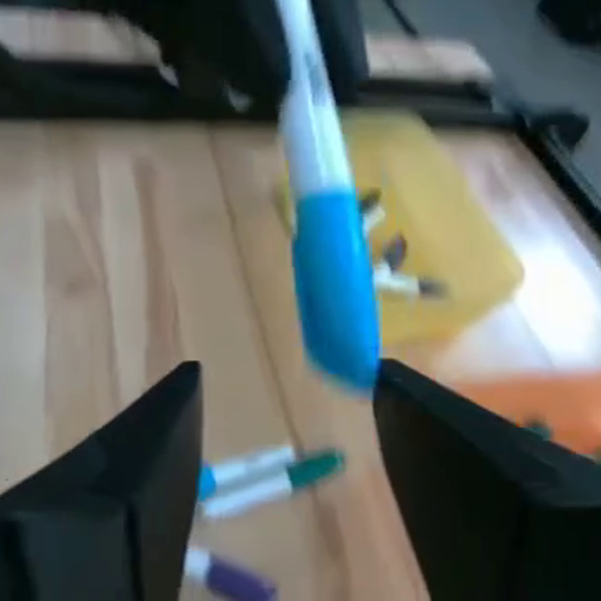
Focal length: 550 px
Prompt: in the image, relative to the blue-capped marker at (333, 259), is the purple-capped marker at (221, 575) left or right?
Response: Left.

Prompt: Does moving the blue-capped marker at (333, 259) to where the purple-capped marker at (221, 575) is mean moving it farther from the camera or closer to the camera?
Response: Farther.

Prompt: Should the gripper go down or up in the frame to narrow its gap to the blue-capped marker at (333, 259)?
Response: Up.

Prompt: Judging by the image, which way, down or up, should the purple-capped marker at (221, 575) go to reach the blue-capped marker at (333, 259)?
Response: Up.

